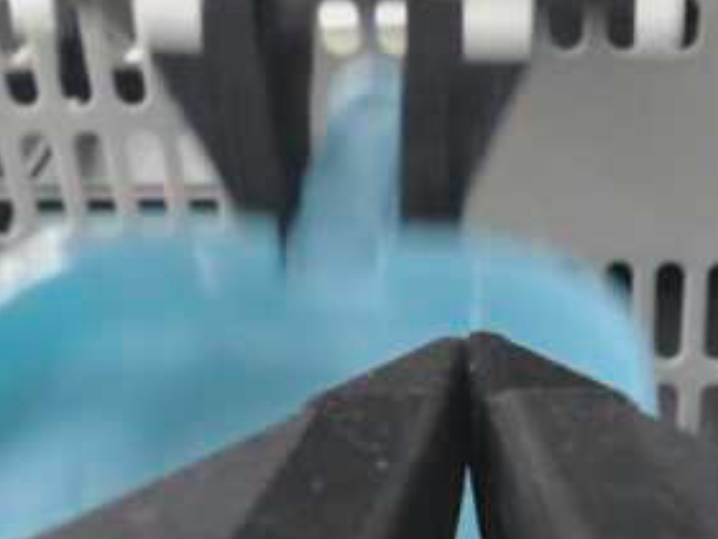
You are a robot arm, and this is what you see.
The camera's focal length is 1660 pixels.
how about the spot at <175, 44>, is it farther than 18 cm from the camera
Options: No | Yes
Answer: Yes
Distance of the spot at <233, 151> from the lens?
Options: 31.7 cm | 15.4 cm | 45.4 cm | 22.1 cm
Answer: 31.7 cm
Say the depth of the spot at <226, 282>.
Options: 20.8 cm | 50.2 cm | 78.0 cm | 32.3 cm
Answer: 32.3 cm
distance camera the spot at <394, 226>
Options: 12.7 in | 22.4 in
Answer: 12.7 in
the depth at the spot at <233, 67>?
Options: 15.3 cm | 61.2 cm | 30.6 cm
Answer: 30.6 cm
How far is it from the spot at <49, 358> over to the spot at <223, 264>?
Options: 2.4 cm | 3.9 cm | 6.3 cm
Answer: 3.9 cm
